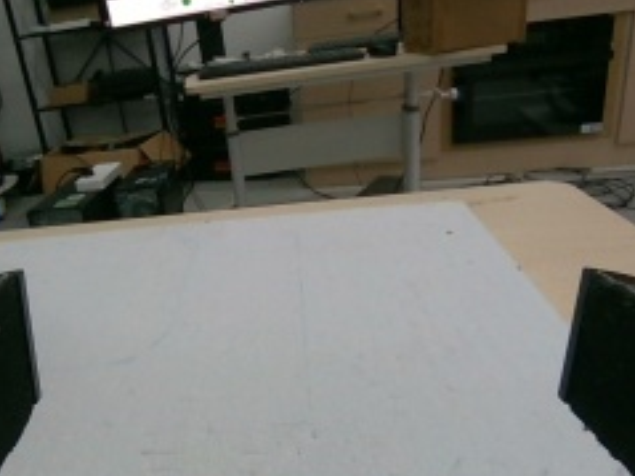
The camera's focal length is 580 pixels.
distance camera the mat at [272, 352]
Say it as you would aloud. twenty-nine centimetres
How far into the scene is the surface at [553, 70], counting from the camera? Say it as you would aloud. two hundred ninety-one centimetres
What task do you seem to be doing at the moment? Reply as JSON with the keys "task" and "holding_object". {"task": "none apparent", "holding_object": false}
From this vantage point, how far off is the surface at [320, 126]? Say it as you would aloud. two hundred six centimetres
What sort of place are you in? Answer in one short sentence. I'm in a cluttered indoor room that looks like a lab or workshop.
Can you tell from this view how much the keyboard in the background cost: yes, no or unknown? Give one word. Unknown
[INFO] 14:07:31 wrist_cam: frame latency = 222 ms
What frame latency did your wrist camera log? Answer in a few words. 222 ms
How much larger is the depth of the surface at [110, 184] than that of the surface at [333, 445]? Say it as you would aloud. one hundred fifty-four centimetres
